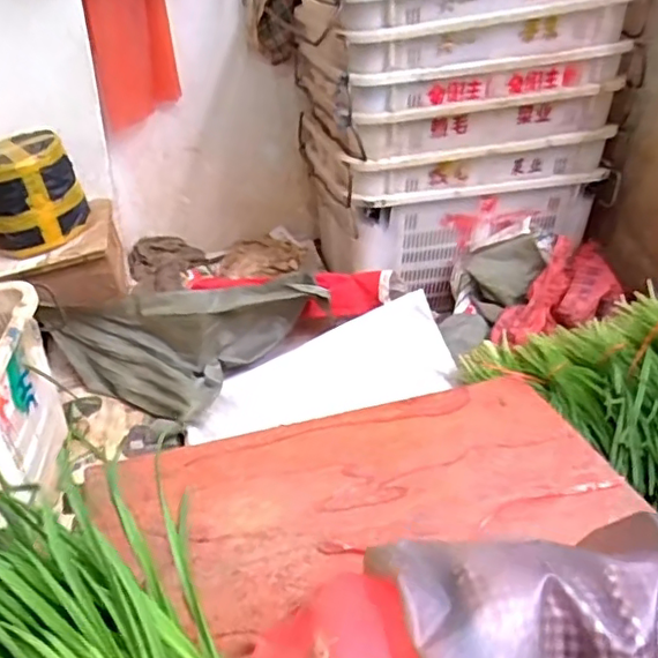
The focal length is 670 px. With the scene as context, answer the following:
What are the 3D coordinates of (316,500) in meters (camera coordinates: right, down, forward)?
(-0.014, 0.193, 0.766)

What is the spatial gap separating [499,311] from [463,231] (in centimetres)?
22.1

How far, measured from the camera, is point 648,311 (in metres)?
1.33

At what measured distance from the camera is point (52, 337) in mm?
1533

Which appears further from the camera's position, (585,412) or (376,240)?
(376,240)

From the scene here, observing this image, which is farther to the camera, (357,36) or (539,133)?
(539,133)

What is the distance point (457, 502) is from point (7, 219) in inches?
46.58

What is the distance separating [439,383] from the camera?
139.7 cm

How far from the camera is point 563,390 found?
1240 millimetres

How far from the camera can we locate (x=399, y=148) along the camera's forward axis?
1.49 metres

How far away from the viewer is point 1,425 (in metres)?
1.04

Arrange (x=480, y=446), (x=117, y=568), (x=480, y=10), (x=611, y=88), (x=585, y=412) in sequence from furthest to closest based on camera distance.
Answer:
(x=611, y=88) > (x=480, y=10) > (x=585, y=412) > (x=480, y=446) > (x=117, y=568)

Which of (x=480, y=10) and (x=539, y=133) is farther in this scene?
(x=539, y=133)

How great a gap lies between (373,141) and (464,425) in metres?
0.80

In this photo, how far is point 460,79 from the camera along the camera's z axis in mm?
1452

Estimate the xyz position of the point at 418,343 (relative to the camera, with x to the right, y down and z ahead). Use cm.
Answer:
(18.4, 2.9, 141.0)

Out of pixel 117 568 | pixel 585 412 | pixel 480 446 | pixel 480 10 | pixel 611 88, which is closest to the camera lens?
pixel 117 568

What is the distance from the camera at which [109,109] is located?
180.1 cm

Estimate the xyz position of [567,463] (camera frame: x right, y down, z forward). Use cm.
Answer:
(28.4, 16.0, 82.8)

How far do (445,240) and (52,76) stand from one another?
1021 millimetres

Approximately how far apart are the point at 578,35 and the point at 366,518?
1.19m

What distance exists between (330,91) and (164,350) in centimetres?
68.6

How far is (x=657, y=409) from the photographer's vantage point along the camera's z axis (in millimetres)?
1087
